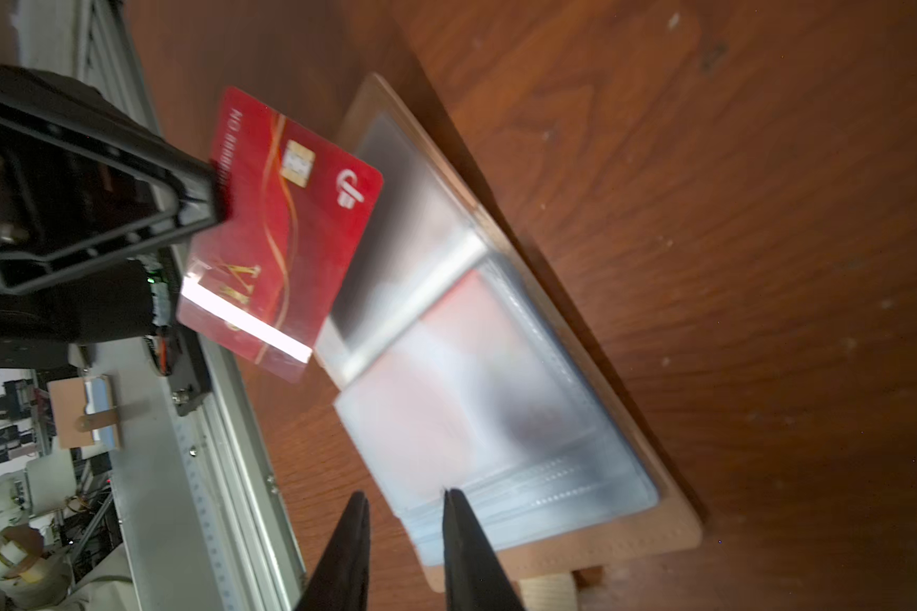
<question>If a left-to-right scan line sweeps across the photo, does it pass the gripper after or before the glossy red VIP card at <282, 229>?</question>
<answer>after</answer>
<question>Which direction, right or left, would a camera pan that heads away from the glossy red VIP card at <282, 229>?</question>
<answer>right</answer>
